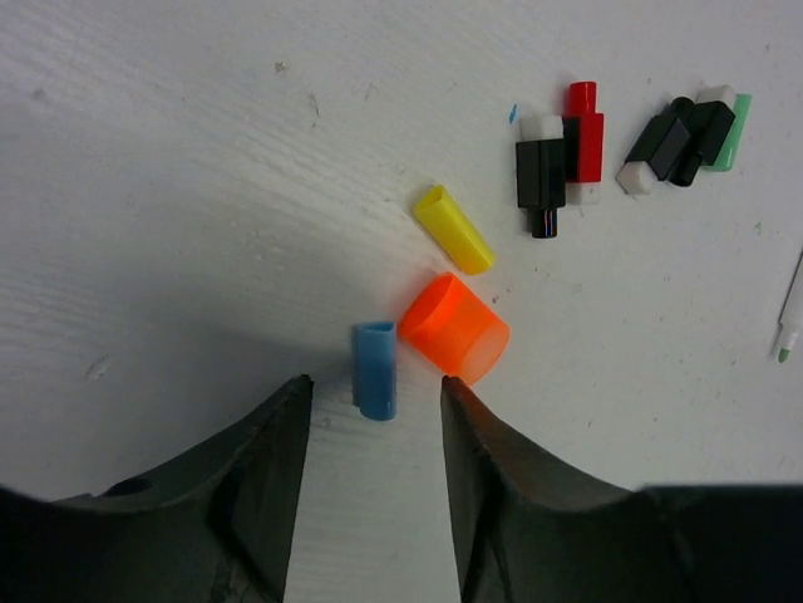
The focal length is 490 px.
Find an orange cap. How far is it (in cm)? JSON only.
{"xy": [447, 323], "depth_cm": 15.2}
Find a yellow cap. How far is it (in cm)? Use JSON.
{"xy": [439, 214], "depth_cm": 14.9}
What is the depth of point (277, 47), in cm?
12.7
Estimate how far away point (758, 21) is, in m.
0.207
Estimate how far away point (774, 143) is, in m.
0.230
